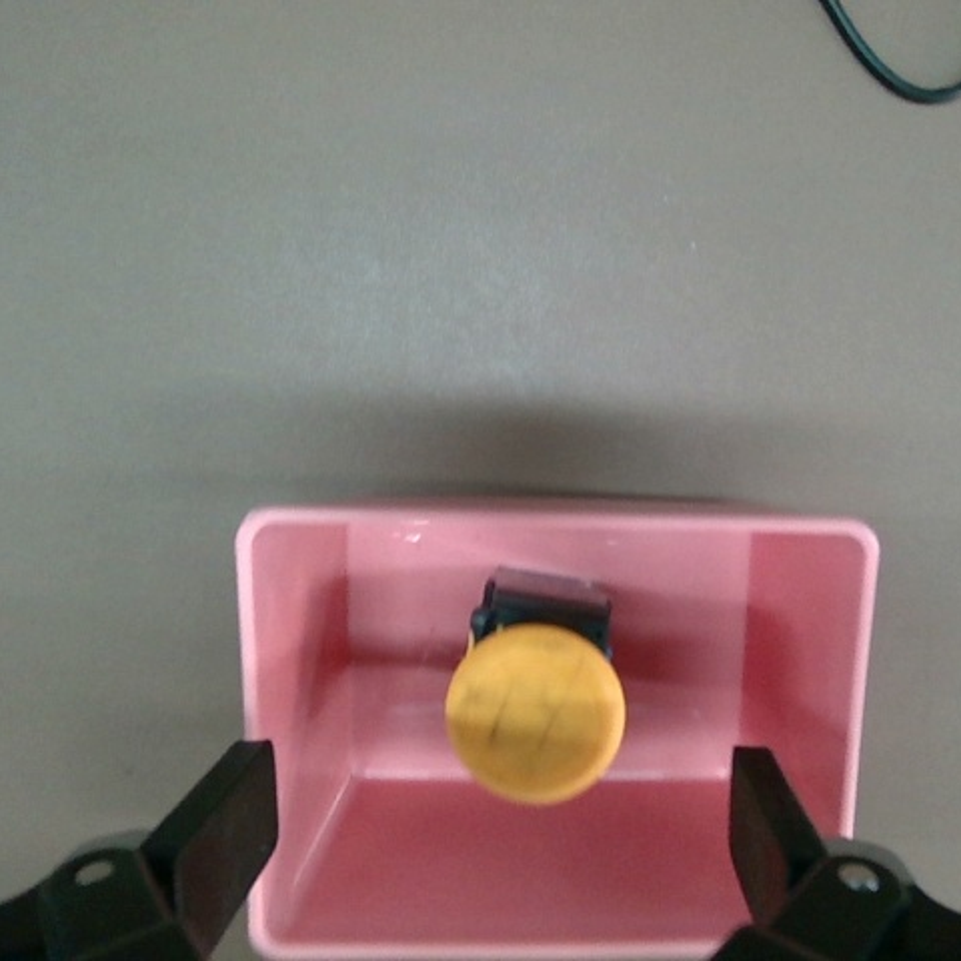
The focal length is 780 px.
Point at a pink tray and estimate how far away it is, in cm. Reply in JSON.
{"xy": [741, 625], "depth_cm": 25.0}
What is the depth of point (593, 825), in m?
0.234
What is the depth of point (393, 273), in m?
0.229
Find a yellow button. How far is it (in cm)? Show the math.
Location: (537, 711)
Endpoints: (447, 714), (625, 714)
Size in pixels = 625 − 447 = 178 px
Actual size ≈ 3.8 cm
Depth = focal length × actual size / size in pixels = 780 × 3.8 / 178 = 16.7 cm
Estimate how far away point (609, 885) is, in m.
0.210
